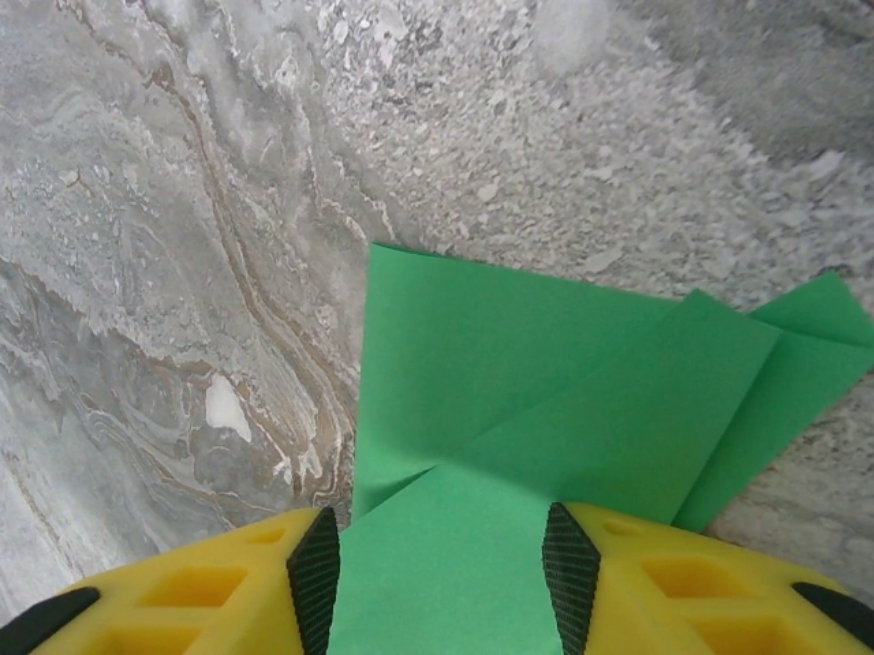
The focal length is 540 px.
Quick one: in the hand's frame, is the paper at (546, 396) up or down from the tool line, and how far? Up: 0.023 meters
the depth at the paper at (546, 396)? 0.089 meters
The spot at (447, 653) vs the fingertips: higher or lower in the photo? Lower
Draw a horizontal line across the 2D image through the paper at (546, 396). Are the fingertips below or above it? Below
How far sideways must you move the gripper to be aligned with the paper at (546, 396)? Right: 0.017 meters
